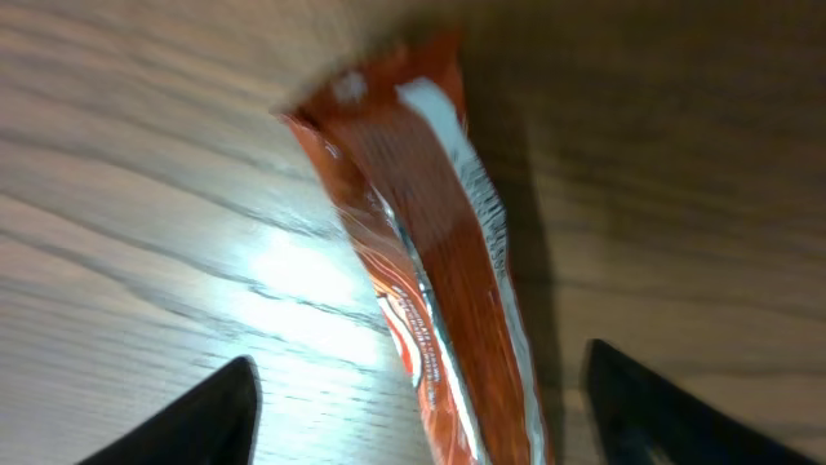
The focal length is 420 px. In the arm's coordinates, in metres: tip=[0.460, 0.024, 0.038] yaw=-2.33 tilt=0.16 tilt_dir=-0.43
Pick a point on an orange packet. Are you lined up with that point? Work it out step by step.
Orange packet: pixel (485, 432)
Going straight down, the gripper lands at: (416, 301)
Offset right in the image ≈ 0.019 m
Offset up in the image ≈ -0.017 m
Image right, in the arm's axes = (cos(yaw), sin(yaw)) = (cos(-2.33), sin(-2.33)) = (-0.688, -0.725)
Image up, in the arm's axes = (-sin(yaw), cos(yaw)) = (0.725, -0.688)
Move = offset right · image right + offset up · image up = 0.019 · (-0.688, -0.725) + (-0.017) · (0.725, -0.688) = (-0.025, -0.002) m
Target = tip + move = (0.460, 0.024) + (-0.025, -0.002) = (0.435, 0.022) m
Distance to move = √((-0.025)² + (-0.002)²) = 0.025 m
Lined up (within 0.02 m)? 0.025 ≥ 0.02, so no
